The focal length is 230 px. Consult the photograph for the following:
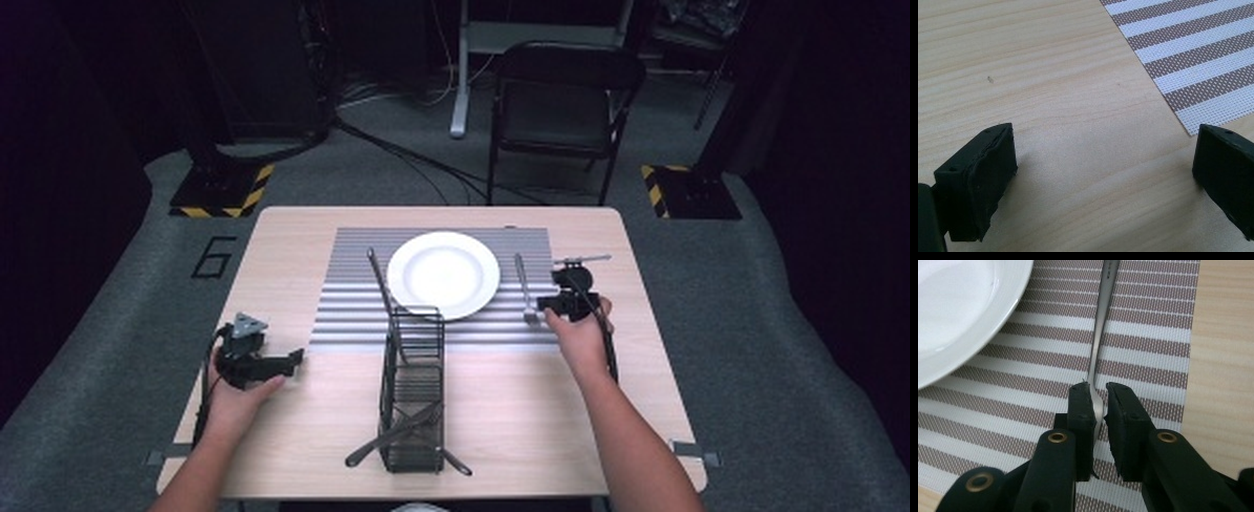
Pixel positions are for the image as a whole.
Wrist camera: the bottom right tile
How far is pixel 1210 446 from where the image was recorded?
13.9 cm

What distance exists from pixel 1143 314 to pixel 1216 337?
54 mm

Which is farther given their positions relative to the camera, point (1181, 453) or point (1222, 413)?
point (1222, 413)

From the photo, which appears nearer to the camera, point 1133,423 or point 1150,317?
point 1133,423

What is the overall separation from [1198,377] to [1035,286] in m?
0.153

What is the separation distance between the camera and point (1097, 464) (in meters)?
0.145

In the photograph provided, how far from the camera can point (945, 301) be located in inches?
8.03

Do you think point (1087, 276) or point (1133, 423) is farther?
point (1087, 276)

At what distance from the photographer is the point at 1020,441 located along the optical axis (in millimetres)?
157

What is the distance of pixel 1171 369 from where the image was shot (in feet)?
0.518

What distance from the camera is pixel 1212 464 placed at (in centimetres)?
13.5

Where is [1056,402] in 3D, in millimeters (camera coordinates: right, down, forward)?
(-21, 12, 163)

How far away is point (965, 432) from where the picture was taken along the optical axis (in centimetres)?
16.5

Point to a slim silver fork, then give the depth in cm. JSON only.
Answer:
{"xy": [1097, 339], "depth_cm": 17.1}

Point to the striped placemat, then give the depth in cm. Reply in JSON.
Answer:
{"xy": [1029, 390], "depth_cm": 16.9}

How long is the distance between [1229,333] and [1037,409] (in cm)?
14.4

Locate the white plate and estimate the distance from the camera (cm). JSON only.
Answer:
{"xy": [930, 318], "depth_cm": 20.0}

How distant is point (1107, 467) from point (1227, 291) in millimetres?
154

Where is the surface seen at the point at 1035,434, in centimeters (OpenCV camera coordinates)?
(-3.5, 3.4, 15.7)

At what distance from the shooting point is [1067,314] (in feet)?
0.613
